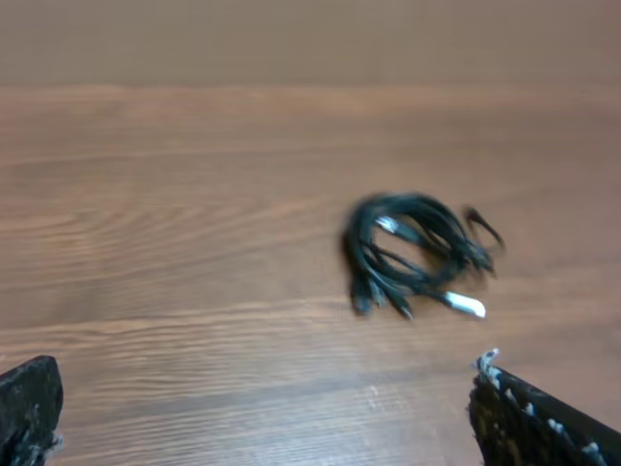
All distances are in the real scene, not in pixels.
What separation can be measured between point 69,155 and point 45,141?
4.0cm

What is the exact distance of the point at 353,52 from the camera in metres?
0.613

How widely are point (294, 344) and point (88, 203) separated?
244mm

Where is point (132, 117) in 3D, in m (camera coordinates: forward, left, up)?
(0.502, 0.221, 0.144)

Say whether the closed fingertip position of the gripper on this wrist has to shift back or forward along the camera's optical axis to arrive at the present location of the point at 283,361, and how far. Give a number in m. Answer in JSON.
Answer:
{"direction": "forward", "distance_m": 0.223}

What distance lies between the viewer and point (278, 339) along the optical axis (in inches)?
12.96

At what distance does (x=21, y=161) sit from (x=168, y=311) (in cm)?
25.6

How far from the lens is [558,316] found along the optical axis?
39.0 cm

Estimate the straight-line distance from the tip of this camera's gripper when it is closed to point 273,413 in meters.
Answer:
0.216

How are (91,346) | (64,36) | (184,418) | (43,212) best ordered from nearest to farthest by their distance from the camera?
1. (184,418)
2. (91,346)
3. (43,212)
4. (64,36)

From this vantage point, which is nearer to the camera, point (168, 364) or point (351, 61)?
point (168, 364)

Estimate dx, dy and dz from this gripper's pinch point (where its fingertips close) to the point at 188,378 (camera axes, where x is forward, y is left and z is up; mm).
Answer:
(201, 79, -71)

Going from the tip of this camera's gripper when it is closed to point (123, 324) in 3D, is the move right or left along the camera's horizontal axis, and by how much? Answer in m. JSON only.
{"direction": "left", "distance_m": 0.136}

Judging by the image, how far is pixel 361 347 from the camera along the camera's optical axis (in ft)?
1.106

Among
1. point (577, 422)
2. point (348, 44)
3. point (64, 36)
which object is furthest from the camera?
point (348, 44)

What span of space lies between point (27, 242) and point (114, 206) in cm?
8.3

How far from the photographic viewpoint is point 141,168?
0.441 meters

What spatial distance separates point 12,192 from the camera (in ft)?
1.274

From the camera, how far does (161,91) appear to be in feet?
1.812

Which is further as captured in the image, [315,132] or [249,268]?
[315,132]

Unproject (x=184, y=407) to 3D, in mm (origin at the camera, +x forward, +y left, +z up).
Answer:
(282, 87, -120)

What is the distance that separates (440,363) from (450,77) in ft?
1.659

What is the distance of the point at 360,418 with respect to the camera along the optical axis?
298 millimetres

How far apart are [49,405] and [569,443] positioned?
0.098 m

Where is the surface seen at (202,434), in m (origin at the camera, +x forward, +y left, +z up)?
(0.272, 0.072, -0.134)

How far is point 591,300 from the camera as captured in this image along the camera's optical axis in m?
0.409

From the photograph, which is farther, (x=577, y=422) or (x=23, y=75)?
(x=23, y=75)
